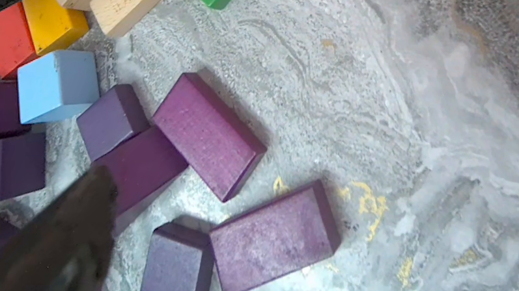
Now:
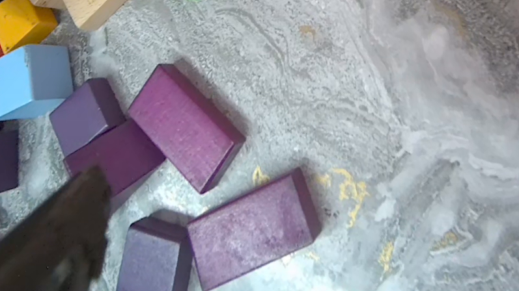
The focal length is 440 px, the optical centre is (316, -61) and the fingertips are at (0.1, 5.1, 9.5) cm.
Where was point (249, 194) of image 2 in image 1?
[271, 204]
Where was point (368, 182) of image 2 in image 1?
[388, 197]
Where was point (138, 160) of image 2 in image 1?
[162, 166]
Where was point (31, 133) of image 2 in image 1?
[58, 136]
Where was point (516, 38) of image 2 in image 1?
out of view
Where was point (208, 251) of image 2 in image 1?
[230, 259]
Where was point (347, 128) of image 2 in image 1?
[367, 143]
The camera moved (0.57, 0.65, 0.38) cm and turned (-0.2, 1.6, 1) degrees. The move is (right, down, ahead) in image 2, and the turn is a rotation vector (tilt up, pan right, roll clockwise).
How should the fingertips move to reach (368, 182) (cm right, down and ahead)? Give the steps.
Match in image 1: (388, 197)
Lens distortion: small, but non-square pixels can throw off triangulation
Estimated depth ≈ 20.9 cm
Right of the camera ≈ 2.5 cm
Down from the camera ≈ 10.8 cm
From the fingertips = (right, down, depth) - fingertips = (2.5, 10.8, 20.9) - (0.1, 5.1, 9.5) = (2.4, 5.7, 11.4) cm
Between the fingers? no
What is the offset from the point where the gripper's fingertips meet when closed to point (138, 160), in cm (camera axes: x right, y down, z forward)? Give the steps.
Match in image 1: (162, 166)
Lens distortion: small
With the camera's turn undone = (162, 166) rotated by (0.2, -1.6, -1) degrees = (152, 169)
Shift in x = 152 - 138 = 14 px
Pixels from centre = 152 - 316 = -164 px
Depth = (focal length × move right - pixels from centre × move ahead) / shift = (440 × 0.57 - (-164) × 0.38) / 14 = (250.8 - (-62.32)) / 14 = 313.12 / 14 = 22.4 cm
Right of the camera ≈ -9.1 cm
Down from the camera ≈ 10.5 cm
From the fingertips = (right, down, depth) - fingertips = (-9.1, 10.5, 22.4) - (0.1, 5.1, 9.5) = (-9.2, 5.4, 12.9) cm
Between the fingers? no
